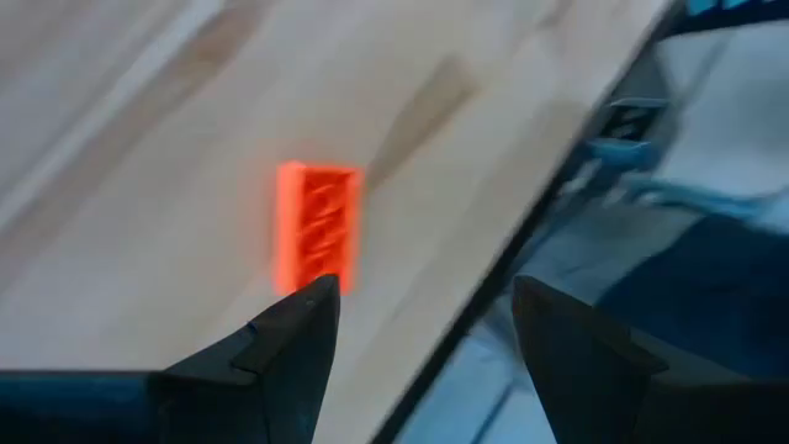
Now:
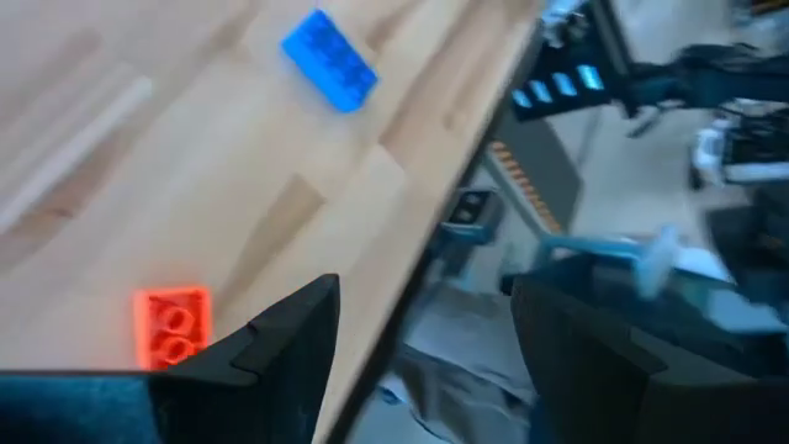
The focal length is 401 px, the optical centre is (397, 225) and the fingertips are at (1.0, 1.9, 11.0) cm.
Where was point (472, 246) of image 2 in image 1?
[621, 172]
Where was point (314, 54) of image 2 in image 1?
out of view
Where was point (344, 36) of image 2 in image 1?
out of view
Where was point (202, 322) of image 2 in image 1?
[348, 205]
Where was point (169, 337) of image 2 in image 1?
[312, 220]
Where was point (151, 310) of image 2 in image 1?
[299, 186]
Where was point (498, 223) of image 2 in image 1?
[668, 145]
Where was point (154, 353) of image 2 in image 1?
[299, 233]
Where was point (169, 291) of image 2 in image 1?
[320, 168]
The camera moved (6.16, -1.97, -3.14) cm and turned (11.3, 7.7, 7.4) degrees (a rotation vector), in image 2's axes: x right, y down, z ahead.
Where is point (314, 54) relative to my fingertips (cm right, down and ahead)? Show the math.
Match in image 1: out of view, so can't triangulate
Depth ≈ 27.6 cm
Right of the camera = (x - centre x) · depth / focal length = (314 - 397) · 27.6 / 401 = -5.7 cm
Down from the camera = (y - centre y) · depth / focal length = (54 - 225) · 27.6 / 401 = -11.8 cm
From the fingertips = (right, down, depth) - fingertips = (-5.7, -11.8, 27.6) - (1.0, 1.9, 11.0) = (-6.7, -13.7, 16.6) cm
Would the fingertips close on that exact spot? no
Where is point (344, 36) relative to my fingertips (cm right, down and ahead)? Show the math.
Match in image 1: out of view, so can't triangulate
Depth ≈ 28.9 cm
Right of the camera ≈ -3.8 cm
Down from the camera ≈ -13.8 cm
From the fingertips = (right, down, depth) - fingertips = (-3.8, -13.8, 28.9) - (1.0, 1.9, 11.0) = (-4.8, -15.7, 17.9) cm
Would the fingertips close on that exact spot? no
